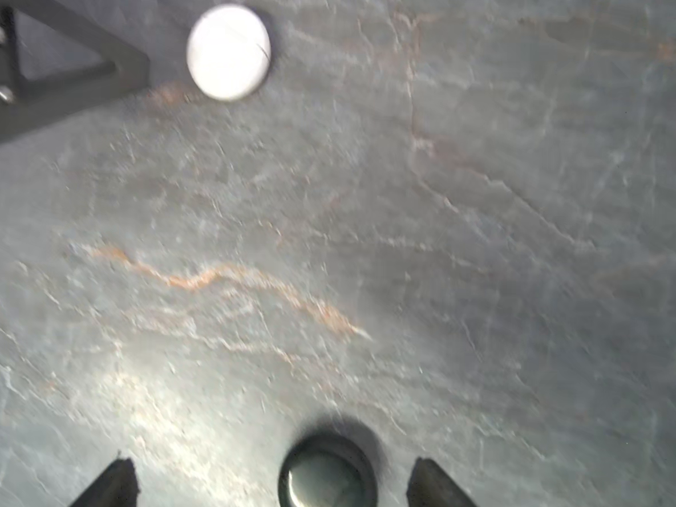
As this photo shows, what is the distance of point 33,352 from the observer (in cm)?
21.3

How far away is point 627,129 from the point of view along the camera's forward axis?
0.727 ft

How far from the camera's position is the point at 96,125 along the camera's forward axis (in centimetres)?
23.1

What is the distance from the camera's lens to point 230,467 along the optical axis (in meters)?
0.203

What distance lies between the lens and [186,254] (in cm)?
21.9

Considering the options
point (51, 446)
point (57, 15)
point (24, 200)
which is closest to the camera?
point (57, 15)

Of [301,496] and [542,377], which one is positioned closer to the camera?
[301,496]

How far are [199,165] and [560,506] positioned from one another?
0.820ft

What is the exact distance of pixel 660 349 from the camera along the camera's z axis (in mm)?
208

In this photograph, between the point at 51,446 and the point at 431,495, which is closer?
the point at 431,495

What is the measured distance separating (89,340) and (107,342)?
1.2 cm

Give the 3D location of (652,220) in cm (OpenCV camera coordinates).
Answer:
(14.8, -1.4, 21.6)

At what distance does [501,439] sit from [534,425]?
0.054 ft

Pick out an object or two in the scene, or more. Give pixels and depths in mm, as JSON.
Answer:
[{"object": "black case", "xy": [328, 490], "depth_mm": 184}]

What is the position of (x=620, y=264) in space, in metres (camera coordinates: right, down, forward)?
(0.134, 0.006, 0.213)

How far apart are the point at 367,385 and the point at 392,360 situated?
18 mm

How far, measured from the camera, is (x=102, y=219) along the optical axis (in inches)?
8.78

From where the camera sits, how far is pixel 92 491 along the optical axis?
0.070 meters
